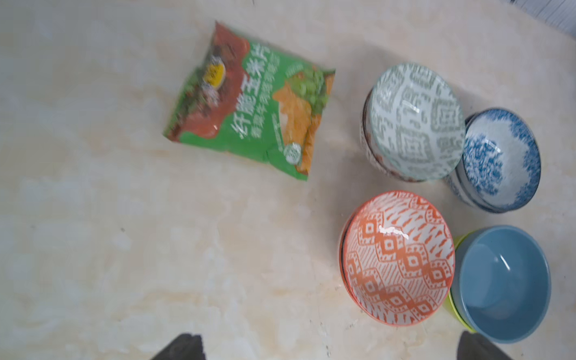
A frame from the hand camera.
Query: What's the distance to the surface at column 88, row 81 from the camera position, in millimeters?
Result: 278 mm
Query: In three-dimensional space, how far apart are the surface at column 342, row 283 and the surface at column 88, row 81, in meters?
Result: 0.314 m
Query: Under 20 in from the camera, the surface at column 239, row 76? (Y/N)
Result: Y
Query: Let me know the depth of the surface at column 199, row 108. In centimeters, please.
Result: 26.4 cm
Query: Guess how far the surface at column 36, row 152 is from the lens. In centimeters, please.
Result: 26.2 cm
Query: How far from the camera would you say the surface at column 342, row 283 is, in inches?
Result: 11.8 in
